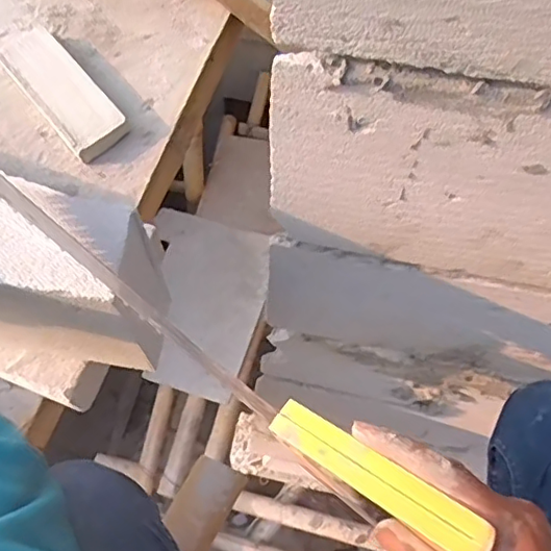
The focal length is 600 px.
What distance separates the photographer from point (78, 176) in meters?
0.731

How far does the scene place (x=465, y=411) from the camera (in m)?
0.846

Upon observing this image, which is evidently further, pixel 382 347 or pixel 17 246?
pixel 382 347

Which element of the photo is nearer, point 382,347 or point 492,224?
point 492,224

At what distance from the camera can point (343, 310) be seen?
60.6 cm

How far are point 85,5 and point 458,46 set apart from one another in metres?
0.680

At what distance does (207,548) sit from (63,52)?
25.36 inches

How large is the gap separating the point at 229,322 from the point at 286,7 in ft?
7.161

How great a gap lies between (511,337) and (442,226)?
0.682 feet

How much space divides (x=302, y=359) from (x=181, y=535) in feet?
0.862

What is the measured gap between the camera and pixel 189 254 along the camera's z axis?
2445 millimetres

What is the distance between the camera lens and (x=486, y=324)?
565 millimetres

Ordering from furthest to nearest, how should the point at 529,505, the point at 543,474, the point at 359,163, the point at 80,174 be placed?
the point at 80,174 → the point at 543,474 → the point at 359,163 → the point at 529,505

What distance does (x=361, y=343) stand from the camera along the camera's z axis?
663 mm

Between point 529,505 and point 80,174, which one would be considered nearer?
point 529,505

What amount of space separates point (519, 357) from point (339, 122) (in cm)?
38.3

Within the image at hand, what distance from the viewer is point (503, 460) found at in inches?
20.68

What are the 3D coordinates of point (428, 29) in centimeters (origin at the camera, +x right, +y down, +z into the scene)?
(7.0, -11.3, 28.2)

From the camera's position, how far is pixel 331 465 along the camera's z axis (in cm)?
30.7

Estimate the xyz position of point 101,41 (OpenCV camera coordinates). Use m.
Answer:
(-0.232, -0.312, 0.799)

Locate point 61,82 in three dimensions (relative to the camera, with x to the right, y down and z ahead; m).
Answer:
(-0.262, -0.237, 0.736)

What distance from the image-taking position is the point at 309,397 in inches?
34.27

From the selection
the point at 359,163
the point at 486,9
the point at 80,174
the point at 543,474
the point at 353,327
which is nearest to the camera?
the point at 486,9
